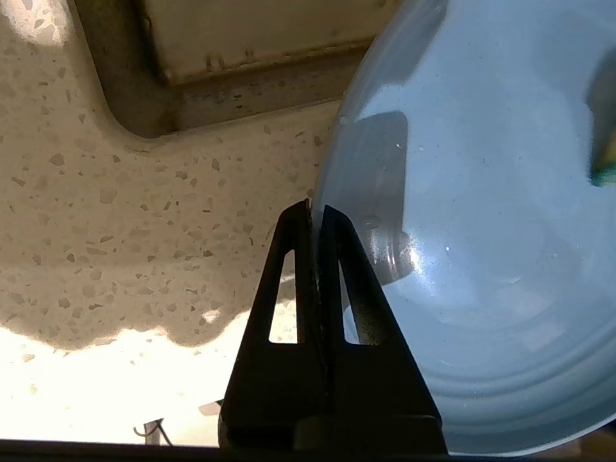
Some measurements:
The range from the camera to point [471, 140] is 14.2 centimetres.
The segment joining point [471, 140] and point [133, 133] has a length of 10.8 centimetres.
The image puts point [509, 182] at a depth of 15.5 centimetres.
From the lens, point [594, 287] is about 19.0 centimetres away.
